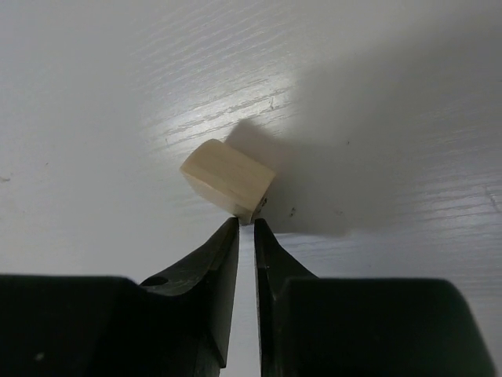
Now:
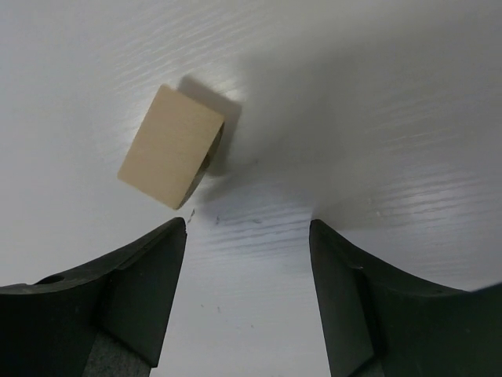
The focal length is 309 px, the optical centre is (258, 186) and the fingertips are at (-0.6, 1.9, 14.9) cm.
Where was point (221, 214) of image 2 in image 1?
[295, 205]
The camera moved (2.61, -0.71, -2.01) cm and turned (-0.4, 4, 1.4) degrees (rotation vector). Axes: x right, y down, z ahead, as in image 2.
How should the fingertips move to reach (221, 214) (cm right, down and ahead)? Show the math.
Same point in image 1: (295, 205)
Lens distortion: small
Without the rotation = (295, 205) rotated by (0.4, -4, -1.4) degrees = (274, 202)
Parallax in x = 274 - 221 = 53 px
Pixels from centre = 274 - 258 = 16 px
Depth = (focal length * move right - pixels from centre * move ahead) / parallax = (309 * 2.61 - 16 * (-2.01)) / 53 = (806.49 - (-32.16)) / 53 = 838.65 / 53 = 15.8 cm
Right of the camera = (x - centre x) * depth / focal length = (221 - 258) * 15.8 / 309 = -1.9 cm
Down from the camera = (y - centre y) * depth / focal length = (214 - 186) * 15.8 / 309 = 1.4 cm
From the fingertips = (right, down, depth) - fingertips = (-1.9, 1.4, 15.8) - (-0.6, 1.9, 14.9) = (-1.3, -0.5, 0.9) cm
Between the fingers? maybe
